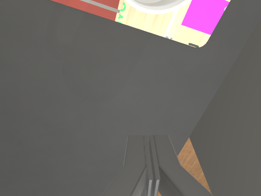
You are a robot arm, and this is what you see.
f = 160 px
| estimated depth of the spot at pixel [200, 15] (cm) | 21 |
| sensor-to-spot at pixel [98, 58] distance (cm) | 24 |
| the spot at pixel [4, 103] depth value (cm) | 29 |
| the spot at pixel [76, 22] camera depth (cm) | 21 |
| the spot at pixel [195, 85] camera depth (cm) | 27 |
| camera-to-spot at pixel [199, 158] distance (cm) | 80 |
